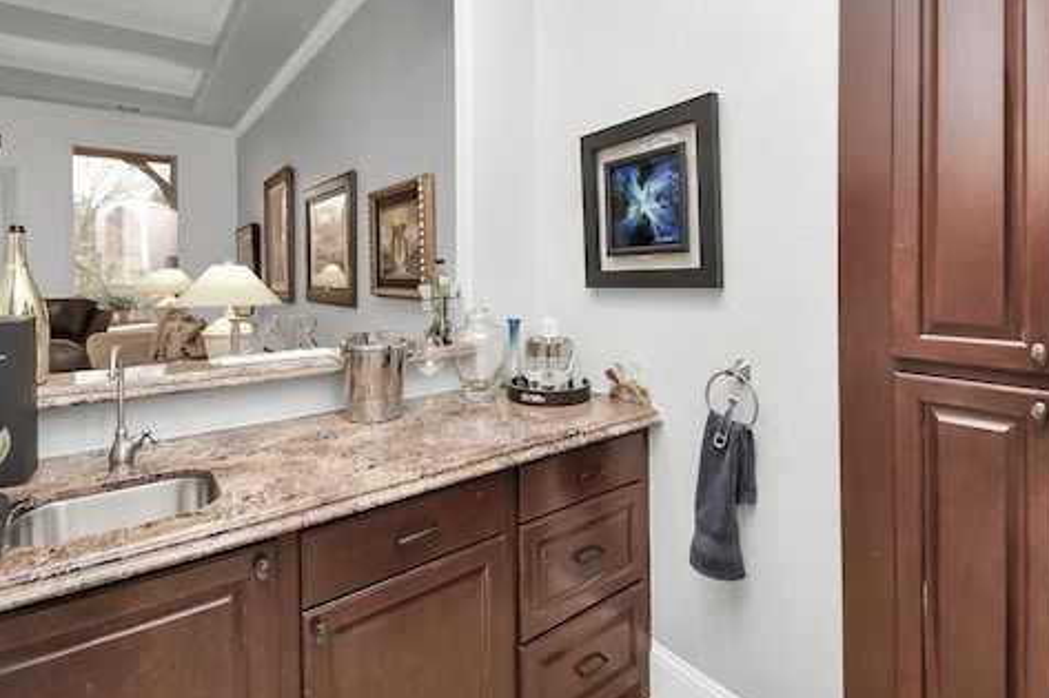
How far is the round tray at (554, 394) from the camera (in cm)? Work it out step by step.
Edges: (506, 390), (591, 393)
Real size: about 27.9 cm
Size in pixels = sqrt((591 - 506)^2 + (393 - 390)^2) = 85 px
Focal length: about 550 px
Distance from the camera = focal length * real size / size in pixels = 550 * 27.9 / 85 = 180.5 cm
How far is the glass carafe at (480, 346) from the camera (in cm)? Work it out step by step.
Edges: (478, 304), (478, 399)
Real size: about 32.1 cm
Size in pixels = 399 - 304 = 95 px
Distance from the camera = focal length * real size / size in pixels = 550 * 32.1 / 95 = 185.8 cm
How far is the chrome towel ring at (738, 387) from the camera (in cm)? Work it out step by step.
Edges: (743, 358), (719, 449)
Real size: about 25.6 cm
Size in pixels = sqrt((743 - 719)^2 + (449 - 358)^2) = 94 px
Distance from the camera = focal length * real size / size in pixels = 550 * 25.6 / 94 = 149.8 cm
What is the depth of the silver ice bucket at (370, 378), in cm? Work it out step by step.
Edges: (373, 332), (373, 424)
Real size: about 26.3 cm
Size in pixels = 424 - 332 = 92 px
Distance from the camera = focal length * real size / size in pixels = 550 * 26.3 / 92 = 157.2 cm
